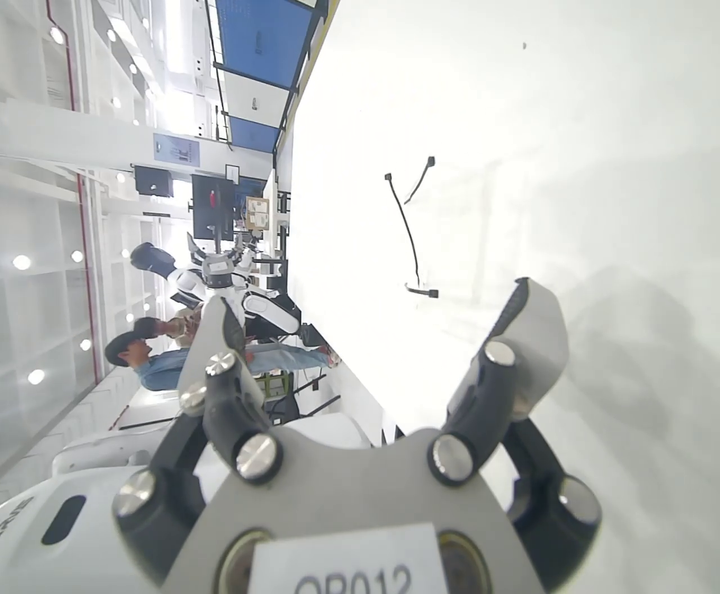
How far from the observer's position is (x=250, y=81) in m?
3.400

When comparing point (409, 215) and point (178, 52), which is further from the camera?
point (178, 52)

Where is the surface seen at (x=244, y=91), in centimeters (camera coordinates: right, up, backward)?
(-171.9, 272.3, -359.2)

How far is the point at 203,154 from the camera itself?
4605 mm

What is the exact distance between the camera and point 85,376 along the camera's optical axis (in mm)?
5336

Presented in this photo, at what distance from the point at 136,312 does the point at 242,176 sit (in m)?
4.695

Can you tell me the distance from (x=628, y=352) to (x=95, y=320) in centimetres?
810.2

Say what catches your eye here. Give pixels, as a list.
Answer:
- dark screen [211, 205]

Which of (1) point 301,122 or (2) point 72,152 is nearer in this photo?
(1) point 301,122

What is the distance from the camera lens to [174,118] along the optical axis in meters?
5.122

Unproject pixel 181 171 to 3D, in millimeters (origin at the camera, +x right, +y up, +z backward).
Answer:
(-3334, 2024, -4552)

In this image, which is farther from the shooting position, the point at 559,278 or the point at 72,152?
the point at 72,152

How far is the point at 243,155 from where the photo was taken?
16.035 feet

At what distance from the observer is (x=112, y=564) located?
290 mm

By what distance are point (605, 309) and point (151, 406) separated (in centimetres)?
802.7

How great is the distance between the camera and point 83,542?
0.303 m

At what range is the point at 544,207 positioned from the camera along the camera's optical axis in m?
0.127

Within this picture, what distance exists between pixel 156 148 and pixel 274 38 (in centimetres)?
303.5
